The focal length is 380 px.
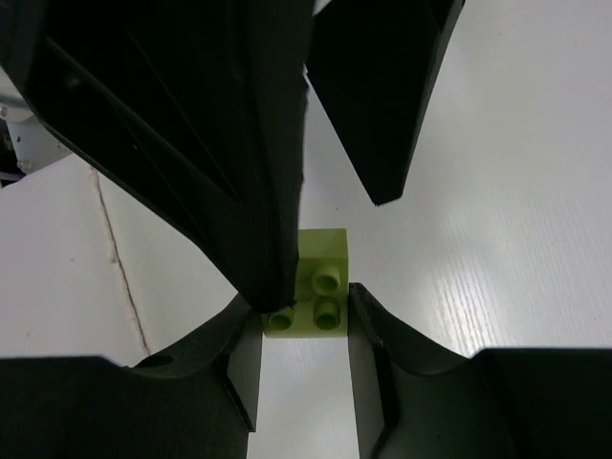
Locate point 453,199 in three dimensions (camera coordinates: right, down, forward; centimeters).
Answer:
(11.6, -2.9, 30.9)

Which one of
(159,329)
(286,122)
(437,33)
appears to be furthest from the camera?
(159,329)

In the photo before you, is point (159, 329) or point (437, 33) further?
point (159, 329)

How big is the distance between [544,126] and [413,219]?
0.398 feet

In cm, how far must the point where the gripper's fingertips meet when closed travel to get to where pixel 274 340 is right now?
22.8

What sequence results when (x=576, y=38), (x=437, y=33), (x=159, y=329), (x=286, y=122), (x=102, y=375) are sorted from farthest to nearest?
(x=159, y=329), (x=576, y=38), (x=437, y=33), (x=286, y=122), (x=102, y=375)

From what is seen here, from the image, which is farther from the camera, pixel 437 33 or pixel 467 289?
pixel 467 289

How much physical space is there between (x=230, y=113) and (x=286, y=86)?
0.012m

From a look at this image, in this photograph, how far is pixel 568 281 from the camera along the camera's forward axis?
0.290 metres

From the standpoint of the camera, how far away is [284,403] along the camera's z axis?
362 mm

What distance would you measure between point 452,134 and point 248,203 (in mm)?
269

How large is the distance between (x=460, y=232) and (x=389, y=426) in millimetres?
264

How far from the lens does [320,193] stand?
0.339m

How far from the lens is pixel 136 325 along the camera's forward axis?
39.9 cm

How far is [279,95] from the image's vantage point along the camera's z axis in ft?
0.209

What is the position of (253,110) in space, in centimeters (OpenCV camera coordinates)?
(-1.0, -2.0, 6.2)

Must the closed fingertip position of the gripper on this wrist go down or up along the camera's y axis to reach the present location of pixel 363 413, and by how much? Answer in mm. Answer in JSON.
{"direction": "down", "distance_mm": 28}

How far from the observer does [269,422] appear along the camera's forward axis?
0.368 m

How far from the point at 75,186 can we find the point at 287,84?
429mm

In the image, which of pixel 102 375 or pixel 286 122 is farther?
pixel 286 122

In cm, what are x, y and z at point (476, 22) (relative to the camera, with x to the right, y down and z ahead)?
(13.0, -16.8, 29.6)

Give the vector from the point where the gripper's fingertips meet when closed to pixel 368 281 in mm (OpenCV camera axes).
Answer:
(52, 20, 183)

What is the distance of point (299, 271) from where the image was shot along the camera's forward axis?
12.3 cm

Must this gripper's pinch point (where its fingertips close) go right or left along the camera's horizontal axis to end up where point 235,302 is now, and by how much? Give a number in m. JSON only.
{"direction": "left", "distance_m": 0.021}

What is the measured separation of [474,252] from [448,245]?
0.022 m

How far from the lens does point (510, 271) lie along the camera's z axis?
301 mm

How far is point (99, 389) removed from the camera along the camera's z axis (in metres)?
0.037
